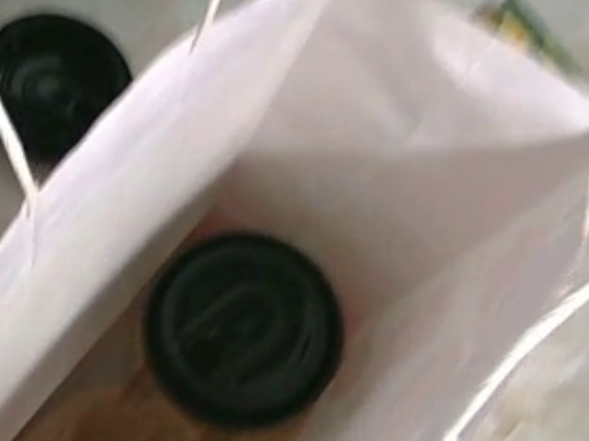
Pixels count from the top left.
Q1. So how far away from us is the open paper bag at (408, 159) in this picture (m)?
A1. Around 0.351 metres.

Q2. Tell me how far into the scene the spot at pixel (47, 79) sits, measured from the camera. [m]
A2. Its depth is about 0.486 metres.

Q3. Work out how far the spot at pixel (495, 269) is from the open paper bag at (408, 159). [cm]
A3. ~5.8 centimetres

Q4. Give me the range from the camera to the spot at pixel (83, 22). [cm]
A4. The spot at pixel (83, 22) sits about 48.8 centimetres away.

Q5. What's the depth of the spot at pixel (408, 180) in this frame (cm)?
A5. Its depth is about 36.2 centimetres.

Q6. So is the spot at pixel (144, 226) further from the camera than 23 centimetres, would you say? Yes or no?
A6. Yes

